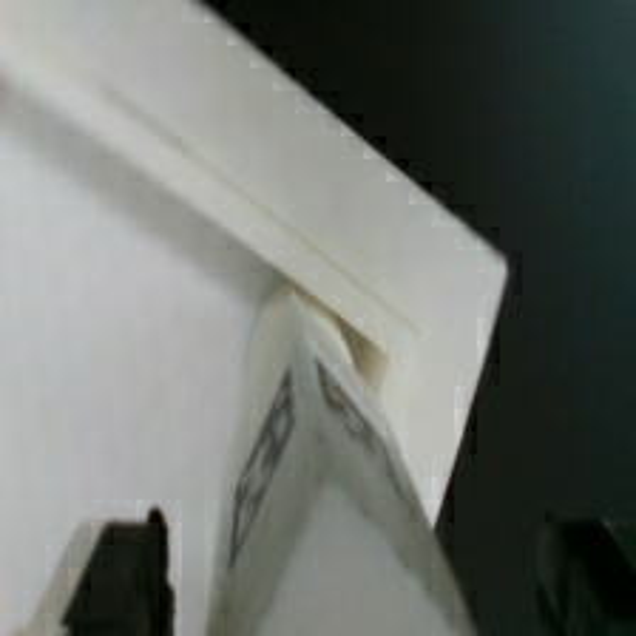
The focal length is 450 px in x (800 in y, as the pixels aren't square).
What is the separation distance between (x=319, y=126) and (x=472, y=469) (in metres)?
0.10

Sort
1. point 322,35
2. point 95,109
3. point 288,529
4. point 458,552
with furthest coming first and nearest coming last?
1. point 458,552
2. point 322,35
3. point 95,109
4. point 288,529

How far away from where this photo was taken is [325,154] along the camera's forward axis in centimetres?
11.9

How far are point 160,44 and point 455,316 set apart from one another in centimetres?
8.9

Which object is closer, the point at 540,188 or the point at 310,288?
the point at 310,288

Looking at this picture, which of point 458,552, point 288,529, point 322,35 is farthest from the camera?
point 458,552

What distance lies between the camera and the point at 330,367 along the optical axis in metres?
0.11

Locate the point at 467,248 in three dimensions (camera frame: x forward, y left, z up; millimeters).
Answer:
(128, -41, 10)

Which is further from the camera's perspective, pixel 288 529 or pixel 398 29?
pixel 398 29

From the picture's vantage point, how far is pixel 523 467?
0.17 meters

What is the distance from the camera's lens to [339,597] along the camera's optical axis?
0.06 m

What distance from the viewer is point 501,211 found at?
0.16 meters

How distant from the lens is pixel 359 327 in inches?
4.94

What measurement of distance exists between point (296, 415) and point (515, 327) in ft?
0.37

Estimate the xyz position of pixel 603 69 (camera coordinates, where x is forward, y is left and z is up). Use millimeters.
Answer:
(156, -98, 48)

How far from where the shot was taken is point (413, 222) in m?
0.12

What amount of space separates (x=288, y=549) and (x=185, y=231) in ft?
0.31

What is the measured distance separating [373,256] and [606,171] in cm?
9.7

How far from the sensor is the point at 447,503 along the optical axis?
168 millimetres

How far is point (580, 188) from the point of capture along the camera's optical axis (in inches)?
6.31

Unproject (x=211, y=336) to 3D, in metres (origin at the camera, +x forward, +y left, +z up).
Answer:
(0.146, 0.036, -0.004)

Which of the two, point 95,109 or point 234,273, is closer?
point 95,109

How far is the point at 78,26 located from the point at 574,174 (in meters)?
0.16
